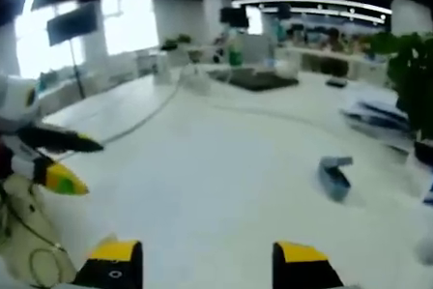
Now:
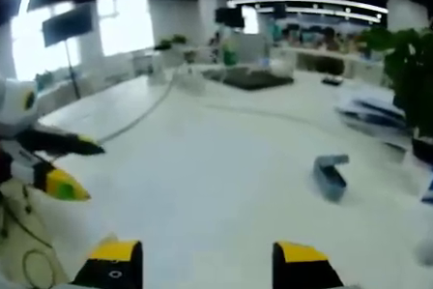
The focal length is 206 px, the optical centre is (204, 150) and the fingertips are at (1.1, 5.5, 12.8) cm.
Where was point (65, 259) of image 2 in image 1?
[72, 256]
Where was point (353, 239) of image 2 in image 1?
[355, 238]
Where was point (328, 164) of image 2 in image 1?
[332, 165]
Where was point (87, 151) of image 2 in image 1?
[88, 148]
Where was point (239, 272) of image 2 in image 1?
[240, 272]
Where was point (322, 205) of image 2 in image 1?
[326, 205]
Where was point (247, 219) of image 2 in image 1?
[253, 218]
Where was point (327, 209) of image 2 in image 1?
[330, 209]
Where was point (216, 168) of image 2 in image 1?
[223, 168]
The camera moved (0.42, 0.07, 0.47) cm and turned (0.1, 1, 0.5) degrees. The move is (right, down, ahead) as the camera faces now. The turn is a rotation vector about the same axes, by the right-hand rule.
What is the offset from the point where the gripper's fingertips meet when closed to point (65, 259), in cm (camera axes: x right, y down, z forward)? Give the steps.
Match in image 1: (72, 256)
Lens distortion: too large to triangulate
Estimated depth ≈ 17.4 cm
Right of the camera ≈ -16.4 cm
Down from the camera ≈ 12.8 cm
From the fingertips = (right, down, depth) - fingertips = (-16.4, 12.8, 17.4) - (1.1, 5.5, 12.8) = (-17.5, 7.3, 4.6) cm
Between the fingers? no
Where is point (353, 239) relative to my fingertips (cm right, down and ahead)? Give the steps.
Match in image 1: (355, 238)
Lens distortion: too large to triangulate
Estimated depth ≈ 16.6 cm
Right of the camera ≈ 16.3 cm
Down from the camera ≈ 9.7 cm
From the fingertips = (right, down, depth) - fingertips = (16.3, 9.7, 16.6) - (1.1, 5.5, 12.8) = (15.2, 4.2, 3.8) cm
Between the fingers? no
